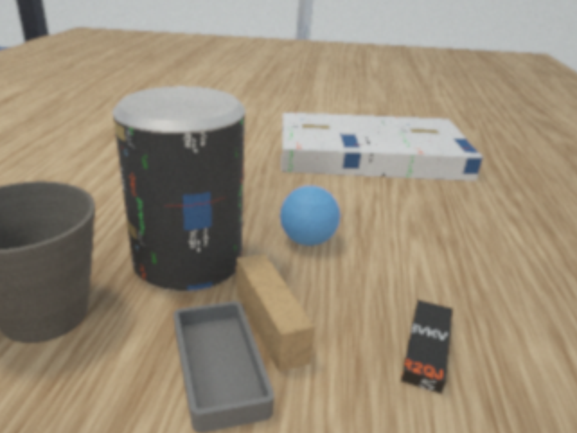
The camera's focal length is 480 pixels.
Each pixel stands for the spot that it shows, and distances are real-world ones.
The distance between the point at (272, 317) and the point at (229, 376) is 37 mm.
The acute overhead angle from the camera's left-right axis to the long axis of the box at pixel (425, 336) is 71°.
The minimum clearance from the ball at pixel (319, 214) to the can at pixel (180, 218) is 32 mm.
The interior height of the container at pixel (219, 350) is 10 mm.
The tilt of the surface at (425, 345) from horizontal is 0°.
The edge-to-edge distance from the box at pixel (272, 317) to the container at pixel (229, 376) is 6 mm.
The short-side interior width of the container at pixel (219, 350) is 33 mm.
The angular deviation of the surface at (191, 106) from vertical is 90°.
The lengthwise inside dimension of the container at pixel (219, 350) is 67 mm.
